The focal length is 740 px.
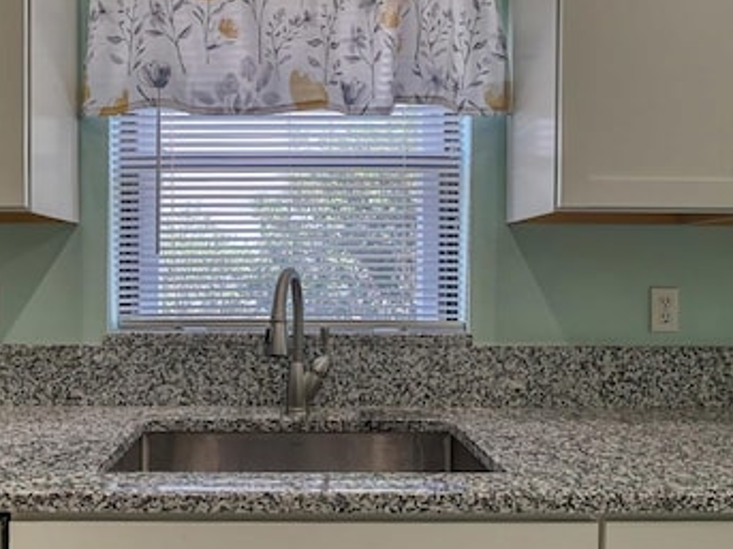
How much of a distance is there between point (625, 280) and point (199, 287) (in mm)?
1047

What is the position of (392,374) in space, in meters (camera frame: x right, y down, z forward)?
(0.06, 0.24, 1.79)

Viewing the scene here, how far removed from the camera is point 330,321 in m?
1.83

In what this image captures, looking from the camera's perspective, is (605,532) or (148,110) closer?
(605,532)

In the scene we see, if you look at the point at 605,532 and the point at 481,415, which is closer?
the point at 605,532

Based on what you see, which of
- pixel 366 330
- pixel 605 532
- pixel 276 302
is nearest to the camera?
pixel 605 532

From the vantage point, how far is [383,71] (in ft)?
5.60

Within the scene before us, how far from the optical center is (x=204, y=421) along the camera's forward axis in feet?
5.30

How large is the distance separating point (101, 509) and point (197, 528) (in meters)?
0.15

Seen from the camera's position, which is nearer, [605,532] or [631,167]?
[605,532]

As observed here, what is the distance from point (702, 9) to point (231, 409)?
1.30m

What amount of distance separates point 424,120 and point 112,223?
0.82m

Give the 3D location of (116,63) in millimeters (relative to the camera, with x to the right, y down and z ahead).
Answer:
(-573, -482, 1659)

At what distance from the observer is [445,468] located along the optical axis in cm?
165

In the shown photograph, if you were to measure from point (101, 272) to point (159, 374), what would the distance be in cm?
29

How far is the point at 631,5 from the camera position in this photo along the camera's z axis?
156cm

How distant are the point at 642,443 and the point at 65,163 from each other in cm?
136

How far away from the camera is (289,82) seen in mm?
1693

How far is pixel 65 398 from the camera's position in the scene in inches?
66.8

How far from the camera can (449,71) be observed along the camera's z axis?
1.74 meters

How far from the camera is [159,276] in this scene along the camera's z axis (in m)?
1.81

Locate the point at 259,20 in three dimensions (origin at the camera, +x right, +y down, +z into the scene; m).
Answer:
(-0.25, -0.57, 1.69)

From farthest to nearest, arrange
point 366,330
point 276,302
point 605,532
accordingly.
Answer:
point 366,330 → point 276,302 → point 605,532
